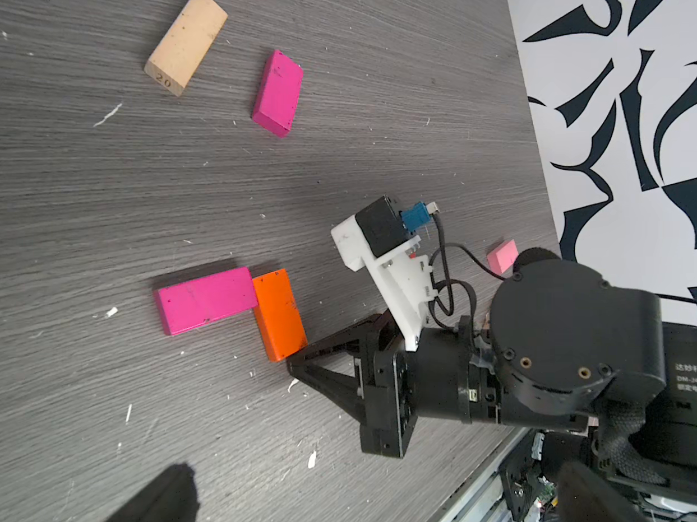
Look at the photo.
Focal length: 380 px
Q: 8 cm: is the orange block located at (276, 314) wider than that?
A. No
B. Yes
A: A.
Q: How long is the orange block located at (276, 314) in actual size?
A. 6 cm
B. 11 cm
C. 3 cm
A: A.
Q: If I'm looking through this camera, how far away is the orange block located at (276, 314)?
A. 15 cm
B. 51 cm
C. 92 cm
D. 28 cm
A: D.
